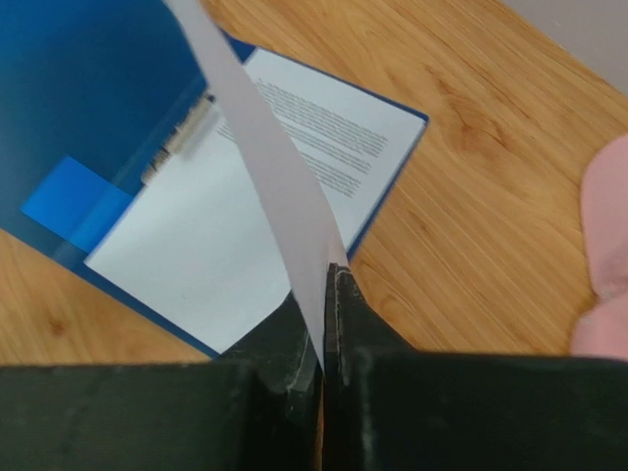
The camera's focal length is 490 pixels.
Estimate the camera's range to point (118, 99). 551 millimetres
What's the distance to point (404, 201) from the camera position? 471 millimetres
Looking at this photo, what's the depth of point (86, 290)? 468 millimetres
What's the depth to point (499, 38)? 534 millimetres
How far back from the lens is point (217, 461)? 33 millimetres
